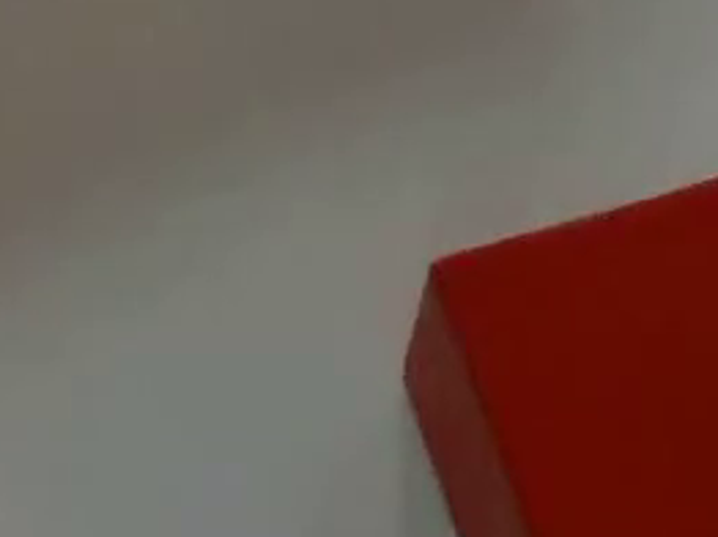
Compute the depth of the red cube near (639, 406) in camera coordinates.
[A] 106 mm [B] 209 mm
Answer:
[B]
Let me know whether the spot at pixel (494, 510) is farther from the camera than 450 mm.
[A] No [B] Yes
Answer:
[A]
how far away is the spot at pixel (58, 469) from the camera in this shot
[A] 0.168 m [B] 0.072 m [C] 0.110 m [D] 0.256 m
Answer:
[D]
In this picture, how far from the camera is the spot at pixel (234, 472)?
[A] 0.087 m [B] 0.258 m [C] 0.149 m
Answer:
[B]
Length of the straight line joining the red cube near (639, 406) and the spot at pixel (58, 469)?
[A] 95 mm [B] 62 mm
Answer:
[A]
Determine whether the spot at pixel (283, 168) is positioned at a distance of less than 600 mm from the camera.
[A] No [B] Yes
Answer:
[B]
